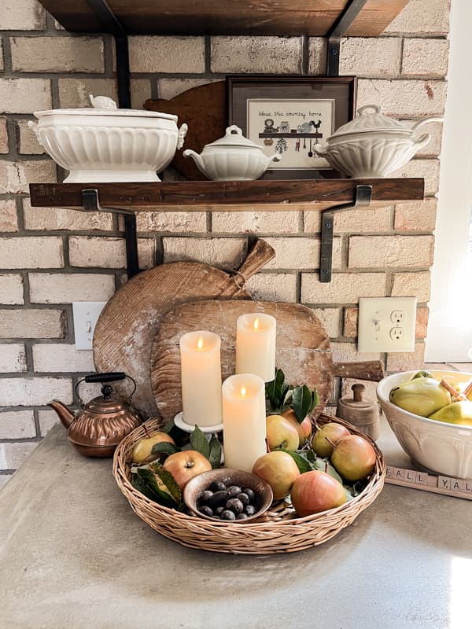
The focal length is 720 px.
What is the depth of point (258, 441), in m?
1.305
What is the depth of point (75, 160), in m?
1.288
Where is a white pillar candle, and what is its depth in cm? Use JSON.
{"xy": [200, 378], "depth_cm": 140.1}
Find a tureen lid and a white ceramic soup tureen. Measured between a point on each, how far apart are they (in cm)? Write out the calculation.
Tureen lid: pixel (105, 110), depth ≈ 124.9 cm
White ceramic soup tureen: pixel (108, 141), depth ≈ 126.7 cm
Offset in the image plane ≈ 5.0 cm
Depth offset = 126.7 - 124.9 = 1.8 cm
Total distance = sqrt(offset in the image plane^2 + depth offset^2) = sqrt(5.0^2 + 1.8^2) = 5.3 cm
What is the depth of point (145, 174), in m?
1.327
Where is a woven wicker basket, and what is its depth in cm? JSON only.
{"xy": [252, 533], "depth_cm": 114.8}
